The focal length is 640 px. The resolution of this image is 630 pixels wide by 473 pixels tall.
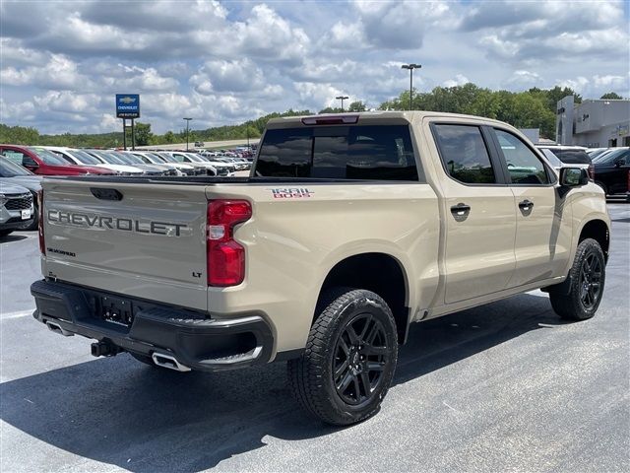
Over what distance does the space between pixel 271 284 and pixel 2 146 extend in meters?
16.1

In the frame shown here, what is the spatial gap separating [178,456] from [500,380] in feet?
8.09

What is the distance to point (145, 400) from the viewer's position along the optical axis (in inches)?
179

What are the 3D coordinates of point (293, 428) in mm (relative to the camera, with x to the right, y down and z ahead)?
(-133, 1203, 4047)

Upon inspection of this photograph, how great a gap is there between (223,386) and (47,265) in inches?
59.9

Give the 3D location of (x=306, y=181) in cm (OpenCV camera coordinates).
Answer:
(-6, -41, 483)

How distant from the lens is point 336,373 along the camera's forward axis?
3904mm

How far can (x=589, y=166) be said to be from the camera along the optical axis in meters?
19.1

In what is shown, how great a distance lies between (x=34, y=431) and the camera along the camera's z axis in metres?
4.06

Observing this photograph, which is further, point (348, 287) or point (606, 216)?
point (606, 216)

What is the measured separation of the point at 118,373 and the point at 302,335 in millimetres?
2102

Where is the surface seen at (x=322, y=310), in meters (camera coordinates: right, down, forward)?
(0.04, 0.45, 3.87)

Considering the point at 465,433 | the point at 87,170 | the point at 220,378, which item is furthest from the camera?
the point at 87,170

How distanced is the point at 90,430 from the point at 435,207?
2722 mm

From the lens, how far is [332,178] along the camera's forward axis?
16.8 ft

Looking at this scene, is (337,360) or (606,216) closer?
(337,360)

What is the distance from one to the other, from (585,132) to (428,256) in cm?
8154

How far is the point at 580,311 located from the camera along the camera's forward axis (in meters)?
6.38

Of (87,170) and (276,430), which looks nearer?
(276,430)

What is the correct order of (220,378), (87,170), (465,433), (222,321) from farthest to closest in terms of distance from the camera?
1. (87,170)
2. (220,378)
3. (465,433)
4. (222,321)

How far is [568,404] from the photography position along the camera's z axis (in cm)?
438

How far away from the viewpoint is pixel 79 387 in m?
4.79

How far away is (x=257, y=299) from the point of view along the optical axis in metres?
3.44
